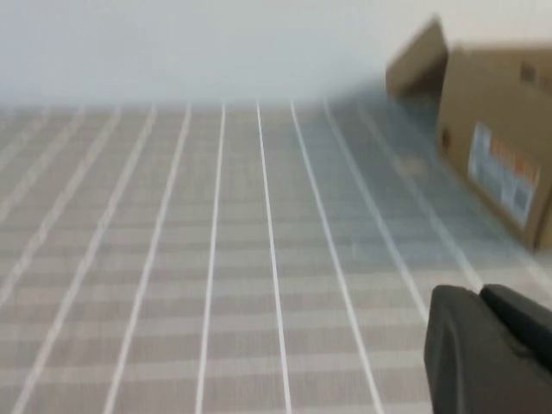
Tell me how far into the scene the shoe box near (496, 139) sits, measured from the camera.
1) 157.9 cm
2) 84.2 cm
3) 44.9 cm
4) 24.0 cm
3

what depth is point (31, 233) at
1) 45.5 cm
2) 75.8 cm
1

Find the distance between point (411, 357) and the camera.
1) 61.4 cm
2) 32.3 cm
2

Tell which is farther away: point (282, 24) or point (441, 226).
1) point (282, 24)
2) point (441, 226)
1

